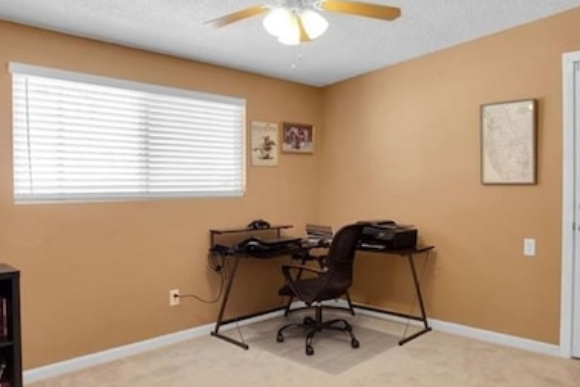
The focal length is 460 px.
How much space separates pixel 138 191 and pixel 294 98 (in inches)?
73.0

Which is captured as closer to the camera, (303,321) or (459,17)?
(459,17)

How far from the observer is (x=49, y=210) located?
3113 mm

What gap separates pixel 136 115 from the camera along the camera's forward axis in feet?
11.7

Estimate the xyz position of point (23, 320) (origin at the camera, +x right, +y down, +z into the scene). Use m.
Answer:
(-1.66, 0.80, 3.00)

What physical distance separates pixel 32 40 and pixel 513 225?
11.7ft

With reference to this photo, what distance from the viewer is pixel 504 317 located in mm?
3459

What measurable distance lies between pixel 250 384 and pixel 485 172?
7.67 feet

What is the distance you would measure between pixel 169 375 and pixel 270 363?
2.20 ft

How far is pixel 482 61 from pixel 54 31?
3.09 m

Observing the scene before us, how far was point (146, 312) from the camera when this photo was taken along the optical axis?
140 inches

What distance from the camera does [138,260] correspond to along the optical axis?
352 centimetres

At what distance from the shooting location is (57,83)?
317 cm

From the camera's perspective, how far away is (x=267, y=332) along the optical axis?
3.90 metres

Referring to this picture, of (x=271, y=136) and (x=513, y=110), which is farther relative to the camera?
(x=271, y=136)

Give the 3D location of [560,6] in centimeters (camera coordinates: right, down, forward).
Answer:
(183, -126, 302)

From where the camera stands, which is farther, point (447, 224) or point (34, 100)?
point (447, 224)

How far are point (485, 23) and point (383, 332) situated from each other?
254 centimetres

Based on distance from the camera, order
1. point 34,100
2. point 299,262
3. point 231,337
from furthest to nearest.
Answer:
point 299,262 → point 231,337 → point 34,100

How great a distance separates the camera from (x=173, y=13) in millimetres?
2897

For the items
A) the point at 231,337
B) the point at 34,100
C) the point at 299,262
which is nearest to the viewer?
the point at 34,100

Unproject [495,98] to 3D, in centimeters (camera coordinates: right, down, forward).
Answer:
(159, -73, 350)

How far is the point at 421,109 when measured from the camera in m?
3.98
